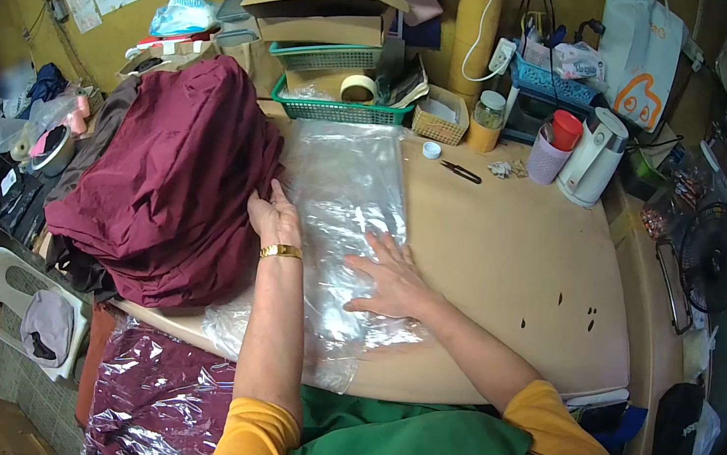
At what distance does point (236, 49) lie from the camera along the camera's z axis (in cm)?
58.3

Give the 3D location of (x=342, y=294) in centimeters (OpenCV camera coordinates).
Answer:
(-3.3, 10.8, 48.1)

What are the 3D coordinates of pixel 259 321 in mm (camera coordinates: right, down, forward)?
(-120, 113, 332)

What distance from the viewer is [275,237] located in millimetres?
387

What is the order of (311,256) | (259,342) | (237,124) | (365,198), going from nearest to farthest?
(259,342) < (237,124) < (311,256) < (365,198)

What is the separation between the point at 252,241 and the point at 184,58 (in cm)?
58.7

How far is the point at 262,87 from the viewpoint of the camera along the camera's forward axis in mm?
697

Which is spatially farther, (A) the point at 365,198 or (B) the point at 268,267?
(A) the point at 365,198

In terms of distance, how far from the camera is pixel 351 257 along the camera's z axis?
50.8 centimetres

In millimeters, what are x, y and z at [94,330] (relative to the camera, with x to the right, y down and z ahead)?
(-641, 268, 481)

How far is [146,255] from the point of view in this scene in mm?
349

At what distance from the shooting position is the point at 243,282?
454 millimetres

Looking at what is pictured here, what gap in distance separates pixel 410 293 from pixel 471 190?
30.1 cm

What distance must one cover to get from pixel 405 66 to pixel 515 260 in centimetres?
54.5

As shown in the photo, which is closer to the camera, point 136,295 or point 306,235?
point 136,295

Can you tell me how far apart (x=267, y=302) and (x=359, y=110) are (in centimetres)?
48.9

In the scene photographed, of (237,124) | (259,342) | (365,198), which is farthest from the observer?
(365,198)

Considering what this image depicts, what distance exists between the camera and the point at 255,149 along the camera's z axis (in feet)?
1.489

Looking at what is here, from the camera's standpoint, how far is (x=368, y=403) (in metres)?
0.442

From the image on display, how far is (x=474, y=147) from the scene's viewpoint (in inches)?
26.83

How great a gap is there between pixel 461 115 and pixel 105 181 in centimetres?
77.0

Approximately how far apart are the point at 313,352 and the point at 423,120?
524mm

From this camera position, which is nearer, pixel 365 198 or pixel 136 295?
pixel 136 295
